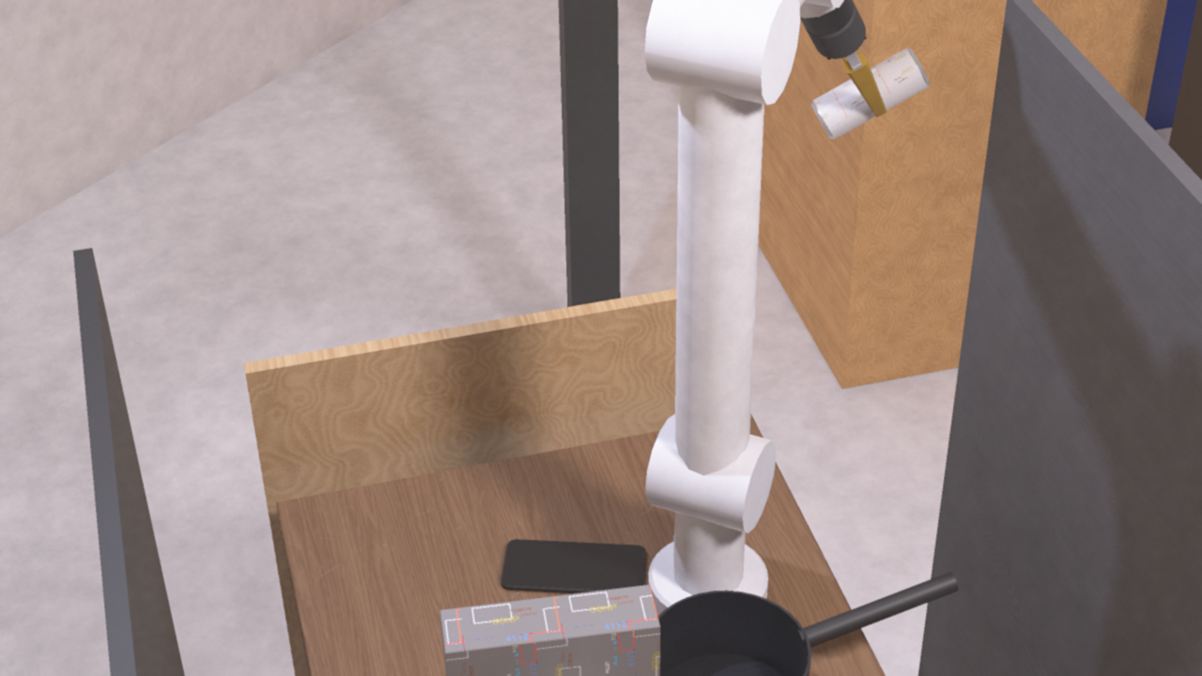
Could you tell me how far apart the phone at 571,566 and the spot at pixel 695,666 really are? 0.20 metres
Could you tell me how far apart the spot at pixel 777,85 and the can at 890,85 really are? 0.58 metres
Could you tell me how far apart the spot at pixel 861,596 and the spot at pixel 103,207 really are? 2.00 metres
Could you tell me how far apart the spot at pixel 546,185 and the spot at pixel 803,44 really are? 0.91 metres
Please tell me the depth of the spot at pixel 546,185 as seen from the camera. 4.35 metres
